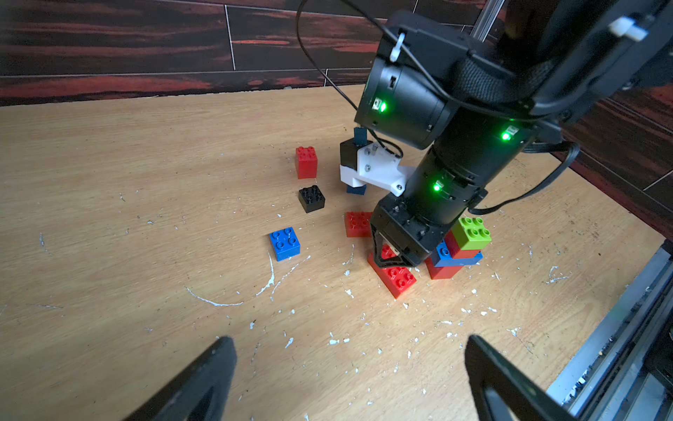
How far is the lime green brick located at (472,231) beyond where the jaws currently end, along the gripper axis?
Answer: 0.173 m
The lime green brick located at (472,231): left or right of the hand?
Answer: right
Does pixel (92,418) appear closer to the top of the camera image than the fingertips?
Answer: no
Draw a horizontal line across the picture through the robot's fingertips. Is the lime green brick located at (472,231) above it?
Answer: yes
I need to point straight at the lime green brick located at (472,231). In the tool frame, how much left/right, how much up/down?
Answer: right 0.150 m and down 0.055 m
